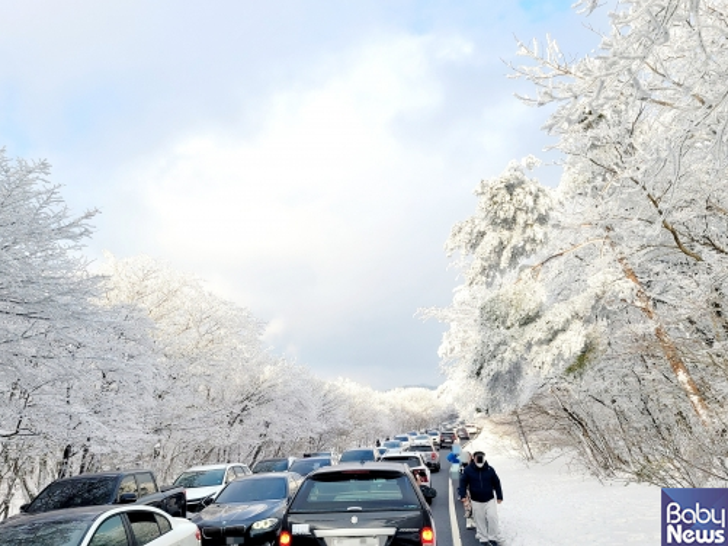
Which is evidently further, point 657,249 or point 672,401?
point 672,401

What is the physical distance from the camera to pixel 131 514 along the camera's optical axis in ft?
21.9

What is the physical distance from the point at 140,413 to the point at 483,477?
12.8 metres

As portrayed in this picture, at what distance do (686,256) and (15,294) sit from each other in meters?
11.5

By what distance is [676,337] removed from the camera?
26.6 feet

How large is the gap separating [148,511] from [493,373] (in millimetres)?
15642

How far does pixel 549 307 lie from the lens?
20.0m

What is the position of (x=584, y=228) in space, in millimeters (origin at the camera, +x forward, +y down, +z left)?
(12070, -878, -4335)

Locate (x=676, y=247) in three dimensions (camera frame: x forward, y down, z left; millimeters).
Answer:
(8336, -347, -4204)

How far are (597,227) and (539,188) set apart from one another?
45.0 ft

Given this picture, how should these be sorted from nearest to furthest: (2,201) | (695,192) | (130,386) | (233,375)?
1. (695,192)
2. (2,201)
3. (130,386)
4. (233,375)

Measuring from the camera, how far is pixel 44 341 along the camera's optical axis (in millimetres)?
11752

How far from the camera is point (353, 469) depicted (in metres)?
6.63

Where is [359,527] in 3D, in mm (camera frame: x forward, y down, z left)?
(5805, 2427, 46)

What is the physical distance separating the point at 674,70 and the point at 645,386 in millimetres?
8292

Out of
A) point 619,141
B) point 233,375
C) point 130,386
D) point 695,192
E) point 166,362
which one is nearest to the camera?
point 695,192

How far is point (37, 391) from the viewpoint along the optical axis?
1260 centimetres

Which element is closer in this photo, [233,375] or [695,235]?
[695,235]

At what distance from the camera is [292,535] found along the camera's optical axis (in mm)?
5953

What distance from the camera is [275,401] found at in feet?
142

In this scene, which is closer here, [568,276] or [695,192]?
[695,192]

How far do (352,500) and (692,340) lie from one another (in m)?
4.71

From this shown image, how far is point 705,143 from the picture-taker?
6.74 metres
